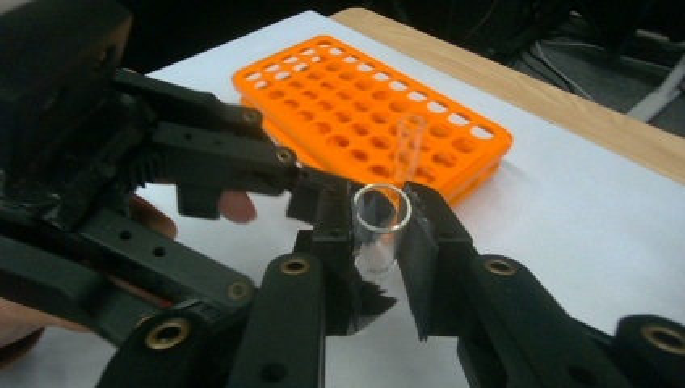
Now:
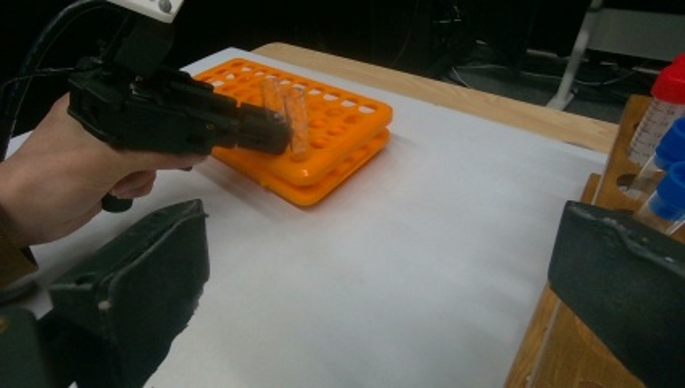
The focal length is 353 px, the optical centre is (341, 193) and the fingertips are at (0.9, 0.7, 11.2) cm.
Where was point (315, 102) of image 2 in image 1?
[417, 112]
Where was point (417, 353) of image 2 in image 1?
out of view
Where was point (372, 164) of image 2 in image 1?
[473, 194]
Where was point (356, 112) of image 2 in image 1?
[468, 134]
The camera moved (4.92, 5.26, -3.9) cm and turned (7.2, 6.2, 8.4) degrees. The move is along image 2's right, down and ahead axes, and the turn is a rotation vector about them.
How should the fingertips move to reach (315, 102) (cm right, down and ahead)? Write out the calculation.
Match in image 1: (417, 112)
Lens distortion: small
With the camera's turn undone = (417, 112) rotated by (-7.2, -6.2, -8.4) degrees = (368, 151)
Disparity in x = 368 - 315 = 53 px
Pixels from centre = 368 - 341 = 27 px
Depth = (focal length × move right - pixels from centre × move ahead) / disparity = (353 × 4.92 - 27 × (-3.9)) / 53 = (1736.76 - (-105.3)) / 53 = 1842.06 / 53 = 34.8 cm
Right of the camera = (x - centre x) × depth / focal length = (315 - 341) × 34.8 / 353 = -2.6 cm
Down from the camera = (y - centre y) × depth / focal length = (102 - 193) × 34.8 / 353 = -9.0 cm
Offset = (right, down, depth) - fingertips = (-2.6, -9.0, 34.8) - (0.9, 0.7, 11.2) = (-3.5, -9.7, 23.6) cm
Would closing now pinch that exact spot? no
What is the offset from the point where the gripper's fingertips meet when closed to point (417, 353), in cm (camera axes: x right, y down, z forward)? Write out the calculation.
Match in image 1: out of view, so can't triangulate
Depth ≈ 20.7 cm
Right of the camera = (x - centre x) × depth / focal length = (417 - 341) × 20.7 / 353 = 4.5 cm
Down from the camera = (y - centre y) × depth / focal length = (353 - 193) × 20.7 / 353 = 9.4 cm
Offset = (right, down, depth) - fingertips = (4.5, 9.4, 20.7) - (0.9, 0.7, 11.2) = (3.6, 8.7, 9.5) cm
Would closing now pinch that exact spot? no
